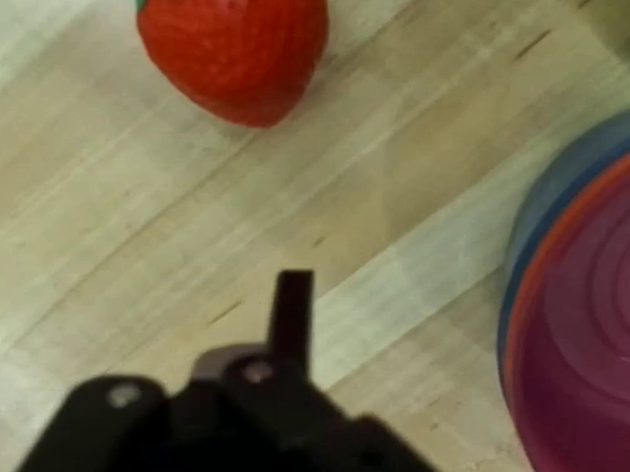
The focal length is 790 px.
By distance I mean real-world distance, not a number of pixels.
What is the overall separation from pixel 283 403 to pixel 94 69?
0.14 m

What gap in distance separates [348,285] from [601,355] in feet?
0.26

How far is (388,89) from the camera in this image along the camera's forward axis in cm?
22.0

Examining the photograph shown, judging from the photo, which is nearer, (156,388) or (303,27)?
(156,388)

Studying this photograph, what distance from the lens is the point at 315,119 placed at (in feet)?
0.73

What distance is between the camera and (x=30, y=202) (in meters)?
0.23

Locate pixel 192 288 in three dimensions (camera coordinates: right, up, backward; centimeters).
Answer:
(-3.7, -1.6, -24.4)

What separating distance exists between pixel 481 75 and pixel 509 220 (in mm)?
45

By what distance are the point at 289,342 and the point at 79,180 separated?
0.409ft

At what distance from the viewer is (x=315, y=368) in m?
0.25

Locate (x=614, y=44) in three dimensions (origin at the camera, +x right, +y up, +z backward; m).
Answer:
(0.083, 0.053, -0.215)

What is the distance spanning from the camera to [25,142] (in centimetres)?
22.7

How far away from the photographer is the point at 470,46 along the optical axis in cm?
21.6

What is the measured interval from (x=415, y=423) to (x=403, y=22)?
0.13 metres

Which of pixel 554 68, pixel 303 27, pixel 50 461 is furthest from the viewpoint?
pixel 554 68

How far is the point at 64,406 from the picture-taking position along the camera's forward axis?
0.360 ft

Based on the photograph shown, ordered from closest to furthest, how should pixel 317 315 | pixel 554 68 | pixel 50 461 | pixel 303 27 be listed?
pixel 50 461, pixel 303 27, pixel 554 68, pixel 317 315

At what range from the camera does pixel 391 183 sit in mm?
231

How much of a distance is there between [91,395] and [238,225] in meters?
0.13

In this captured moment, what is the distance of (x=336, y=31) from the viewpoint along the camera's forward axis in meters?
0.21

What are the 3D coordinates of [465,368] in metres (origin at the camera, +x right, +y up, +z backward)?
(0.049, -0.043, -0.254)

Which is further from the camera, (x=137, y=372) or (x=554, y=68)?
(x=137, y=372)

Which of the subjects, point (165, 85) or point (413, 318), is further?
point (413, 318)
